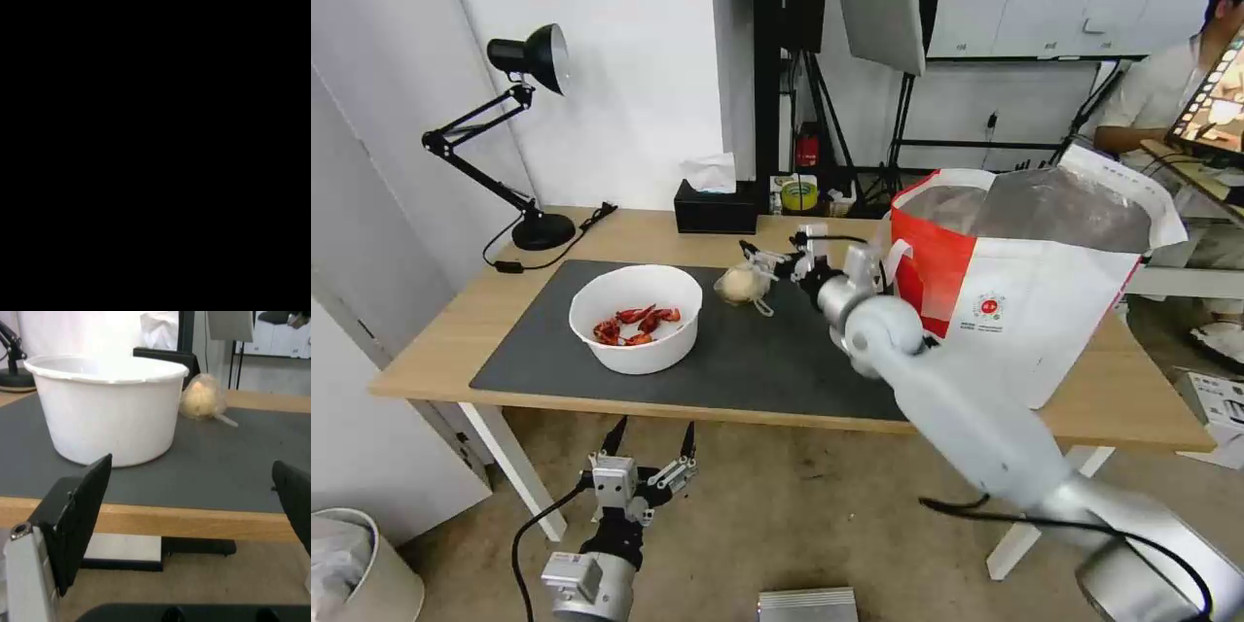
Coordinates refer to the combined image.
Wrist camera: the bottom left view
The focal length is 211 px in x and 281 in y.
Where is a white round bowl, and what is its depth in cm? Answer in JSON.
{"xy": [106, 405], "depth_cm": 25.1}
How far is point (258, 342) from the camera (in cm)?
266.6
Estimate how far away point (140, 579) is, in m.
1.10
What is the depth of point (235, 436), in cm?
42.2
